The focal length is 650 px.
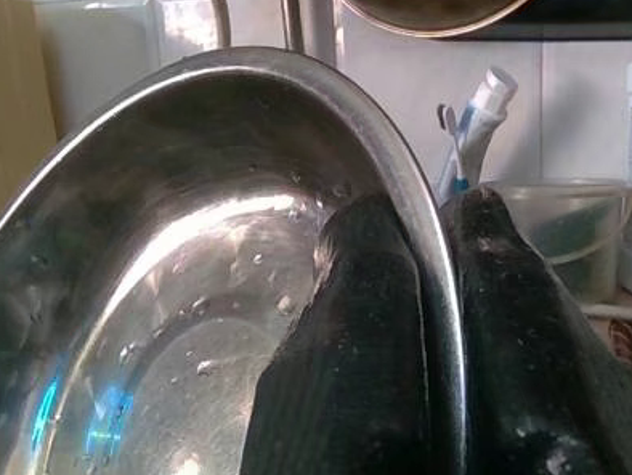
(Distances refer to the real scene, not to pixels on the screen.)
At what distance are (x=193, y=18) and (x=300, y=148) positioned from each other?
0.545 meters

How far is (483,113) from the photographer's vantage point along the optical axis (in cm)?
49.1

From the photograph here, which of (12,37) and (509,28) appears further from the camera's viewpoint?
(12,37)

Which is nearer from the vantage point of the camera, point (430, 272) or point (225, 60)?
point (430, 272)

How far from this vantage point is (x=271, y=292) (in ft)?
0.537

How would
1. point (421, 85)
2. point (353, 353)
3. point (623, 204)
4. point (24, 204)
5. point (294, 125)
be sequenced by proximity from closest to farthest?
point (353, 353) → point (294, 125) → point (24, 204) → point (623, 204) → point (421, 85)

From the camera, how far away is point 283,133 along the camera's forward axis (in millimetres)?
149

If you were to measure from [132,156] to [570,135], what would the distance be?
0.468 metres

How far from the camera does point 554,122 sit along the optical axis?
550mm

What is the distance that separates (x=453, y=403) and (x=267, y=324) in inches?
3.81

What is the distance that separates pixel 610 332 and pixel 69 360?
1.253 ft

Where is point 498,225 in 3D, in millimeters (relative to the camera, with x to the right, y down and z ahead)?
(24, -2, 85)

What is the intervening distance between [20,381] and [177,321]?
0.049 m

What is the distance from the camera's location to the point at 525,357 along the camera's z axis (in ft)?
0.207

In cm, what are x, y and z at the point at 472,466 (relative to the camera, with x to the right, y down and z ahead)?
(1.6, 2.3, 6.5)

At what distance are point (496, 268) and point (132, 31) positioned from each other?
66.7 centimetres

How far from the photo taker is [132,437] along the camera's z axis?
176 millimetres

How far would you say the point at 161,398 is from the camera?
17.4 centimetres

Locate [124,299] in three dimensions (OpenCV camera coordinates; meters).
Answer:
(-0.055, 0.017, 0.193)

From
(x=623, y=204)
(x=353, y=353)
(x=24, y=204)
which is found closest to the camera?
(x=353, y=353)

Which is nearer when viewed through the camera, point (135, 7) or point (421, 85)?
point (421, 85)

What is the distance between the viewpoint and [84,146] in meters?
0.171

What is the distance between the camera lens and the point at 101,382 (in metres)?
0.188
